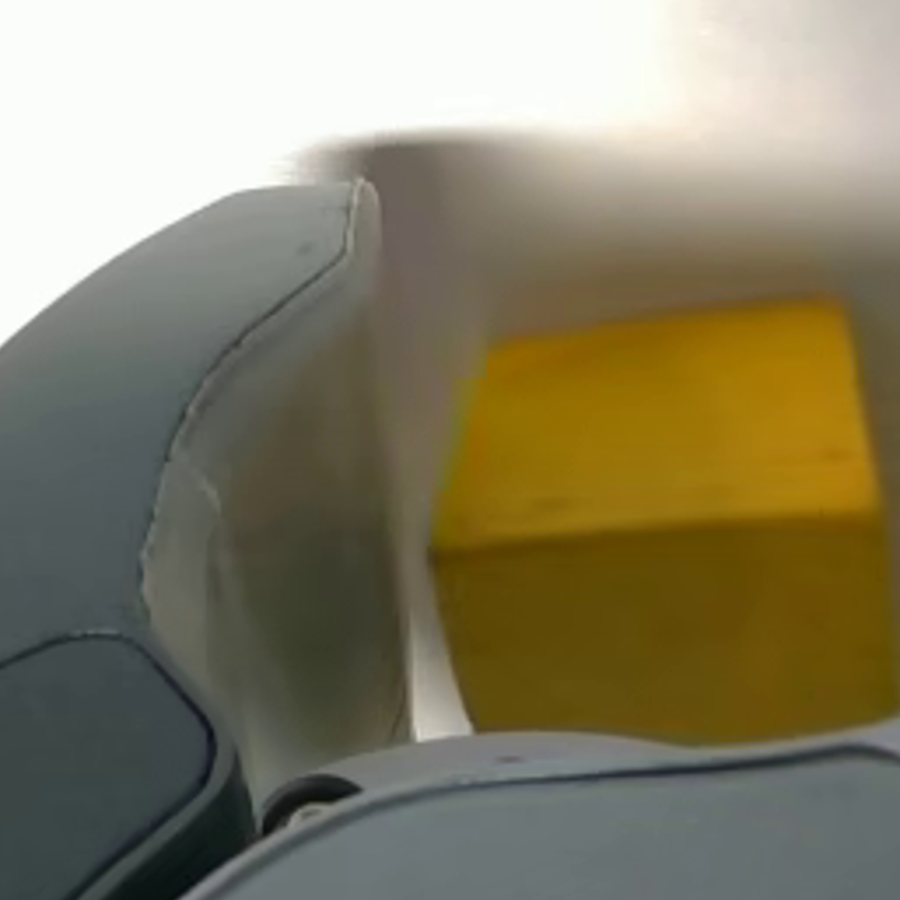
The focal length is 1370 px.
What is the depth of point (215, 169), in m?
0.155
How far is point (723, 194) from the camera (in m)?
0.144
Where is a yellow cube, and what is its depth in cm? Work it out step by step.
Location: (660, 558)
Endpoints: (436, 562), (881, 506)
Apparent size = √((881 - 436)² + (562 - 506)²) = 449 px
Physical size ≈ 3.8 cm
Distance = focal length × physical size / apparent size = 1370 × 3.8 / 449 = 11.6 cm
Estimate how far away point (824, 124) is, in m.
0.138
